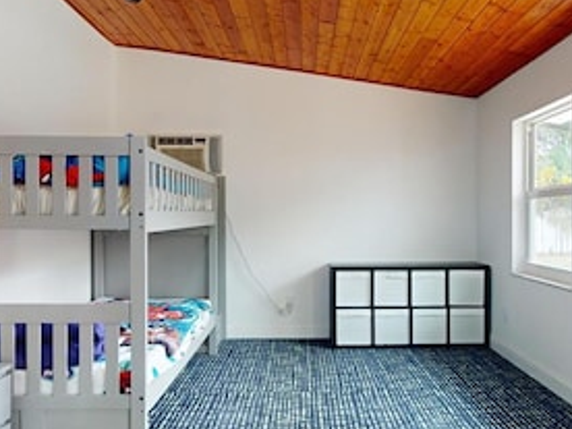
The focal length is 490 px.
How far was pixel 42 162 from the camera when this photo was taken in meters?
2.12

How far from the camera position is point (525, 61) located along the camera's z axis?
3.18 meters

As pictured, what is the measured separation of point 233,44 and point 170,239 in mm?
1601

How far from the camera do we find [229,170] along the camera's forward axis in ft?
13.8

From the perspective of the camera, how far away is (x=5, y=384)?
6.52 feet

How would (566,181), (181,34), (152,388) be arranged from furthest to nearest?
(181,34)
(566,181)
(152,388)

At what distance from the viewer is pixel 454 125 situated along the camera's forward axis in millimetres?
4181

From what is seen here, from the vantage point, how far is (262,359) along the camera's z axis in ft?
11.9

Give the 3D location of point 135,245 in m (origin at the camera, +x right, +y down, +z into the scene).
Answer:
(-0.61, 0.13, 2.08)

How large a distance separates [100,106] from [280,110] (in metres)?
1.42

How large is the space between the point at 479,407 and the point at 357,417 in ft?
2.32

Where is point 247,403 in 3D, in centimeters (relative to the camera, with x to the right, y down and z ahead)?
(-20, 108, 279)

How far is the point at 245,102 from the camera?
4.21 metres

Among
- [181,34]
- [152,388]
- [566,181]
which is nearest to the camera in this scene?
[152,388]

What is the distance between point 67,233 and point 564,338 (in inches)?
126

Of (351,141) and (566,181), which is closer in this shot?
(566,181)

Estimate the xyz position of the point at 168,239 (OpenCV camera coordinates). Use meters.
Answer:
(-0.92, 0.21, 4.00)

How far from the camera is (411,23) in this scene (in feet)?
9.32

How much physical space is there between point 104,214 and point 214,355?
200 centimetres

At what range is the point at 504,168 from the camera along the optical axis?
365 centimetres

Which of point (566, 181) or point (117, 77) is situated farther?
point (117, 77)

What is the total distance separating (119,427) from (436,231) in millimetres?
3019

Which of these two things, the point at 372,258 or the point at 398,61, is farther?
the point at 372,258
